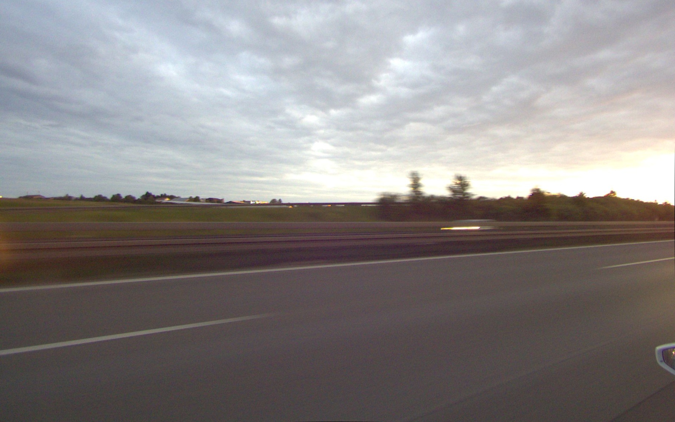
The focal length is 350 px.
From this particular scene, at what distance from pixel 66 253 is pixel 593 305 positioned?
399 inches

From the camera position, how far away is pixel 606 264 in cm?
1051

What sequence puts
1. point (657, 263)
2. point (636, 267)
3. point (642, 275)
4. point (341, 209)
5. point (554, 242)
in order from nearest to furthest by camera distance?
point (642, 275), point (636, 267), point (657, 263), point (554, 242), point (341, 209)

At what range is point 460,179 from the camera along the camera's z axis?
55066mm

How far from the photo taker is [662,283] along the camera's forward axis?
7.65 metres

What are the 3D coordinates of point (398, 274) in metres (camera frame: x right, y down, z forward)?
(1.40, 1.40, 8.33)

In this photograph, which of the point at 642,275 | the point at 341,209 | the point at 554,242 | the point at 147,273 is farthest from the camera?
the point at 341,209

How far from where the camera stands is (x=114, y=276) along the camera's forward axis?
24.6 ft

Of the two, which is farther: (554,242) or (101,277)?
(554,242)

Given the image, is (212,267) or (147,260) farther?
(212,267)

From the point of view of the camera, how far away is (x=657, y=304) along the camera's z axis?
5902 millimetres

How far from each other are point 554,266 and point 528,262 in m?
0.74

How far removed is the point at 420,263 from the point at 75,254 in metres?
8.57

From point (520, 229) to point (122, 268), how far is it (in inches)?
631

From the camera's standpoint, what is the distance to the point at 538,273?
8696 millimetres

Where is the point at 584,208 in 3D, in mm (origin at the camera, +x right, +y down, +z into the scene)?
(53169, -1195, 75283)

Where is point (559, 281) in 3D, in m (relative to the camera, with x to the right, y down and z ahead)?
(4.92, 1.47, 7.76)

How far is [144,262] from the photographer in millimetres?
9235

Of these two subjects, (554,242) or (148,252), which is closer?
(148,252)

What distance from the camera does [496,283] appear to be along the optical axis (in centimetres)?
745

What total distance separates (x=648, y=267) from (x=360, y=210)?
129 feet

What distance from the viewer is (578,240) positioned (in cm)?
1899

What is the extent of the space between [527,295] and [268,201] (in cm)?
3948
